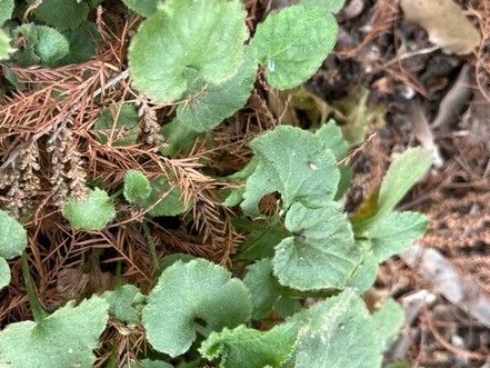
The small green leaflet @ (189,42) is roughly 0.046 m across.
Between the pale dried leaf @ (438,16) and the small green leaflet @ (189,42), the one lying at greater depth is the pale dried leaf.
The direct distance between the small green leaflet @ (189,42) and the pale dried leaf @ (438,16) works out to 0.233 m.
